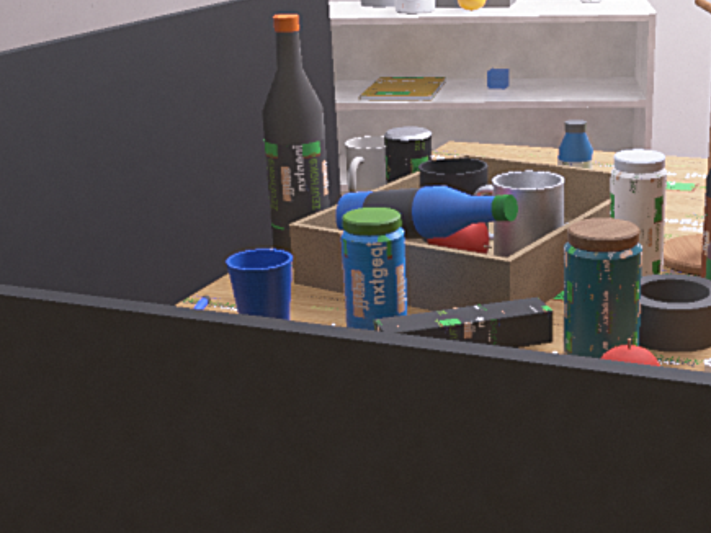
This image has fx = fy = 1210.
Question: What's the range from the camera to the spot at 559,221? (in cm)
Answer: About 147 cm.

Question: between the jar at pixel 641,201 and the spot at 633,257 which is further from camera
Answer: The jar at pixel 641,201.

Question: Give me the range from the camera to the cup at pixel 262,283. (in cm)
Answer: About 126 cm.

